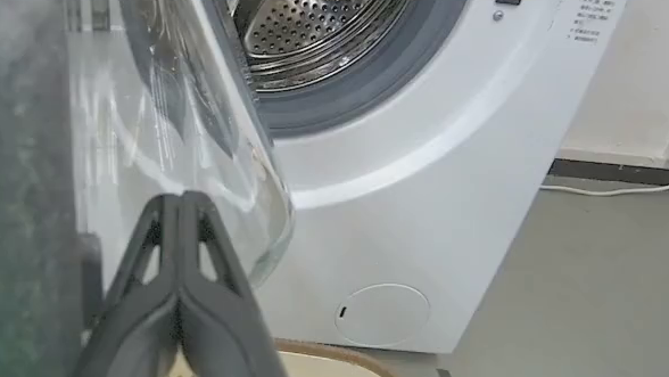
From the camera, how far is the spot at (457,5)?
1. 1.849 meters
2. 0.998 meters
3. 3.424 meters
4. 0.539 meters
4.
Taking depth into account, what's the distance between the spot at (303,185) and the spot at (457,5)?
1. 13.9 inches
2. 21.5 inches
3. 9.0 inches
3.
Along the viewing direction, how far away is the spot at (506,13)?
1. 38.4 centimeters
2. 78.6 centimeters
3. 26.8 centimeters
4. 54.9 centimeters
4.
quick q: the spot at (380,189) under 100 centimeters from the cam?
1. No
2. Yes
2.
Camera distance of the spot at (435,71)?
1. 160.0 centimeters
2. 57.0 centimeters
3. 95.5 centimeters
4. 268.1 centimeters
2.
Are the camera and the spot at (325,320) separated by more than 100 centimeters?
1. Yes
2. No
2.
